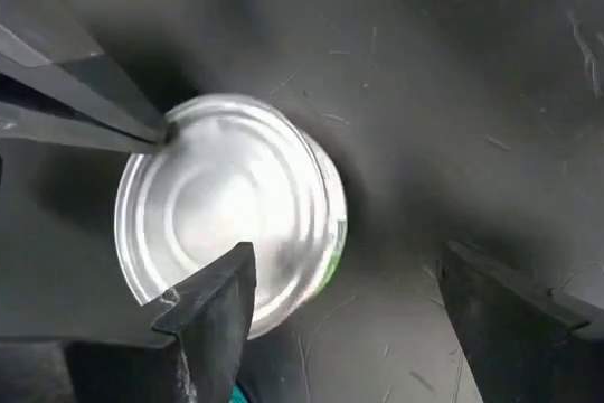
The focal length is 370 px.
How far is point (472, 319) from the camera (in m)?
0.087
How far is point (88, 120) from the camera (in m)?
0.127
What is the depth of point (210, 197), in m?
0.138
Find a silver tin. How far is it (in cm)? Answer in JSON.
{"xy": [239, 184], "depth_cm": 13.5}
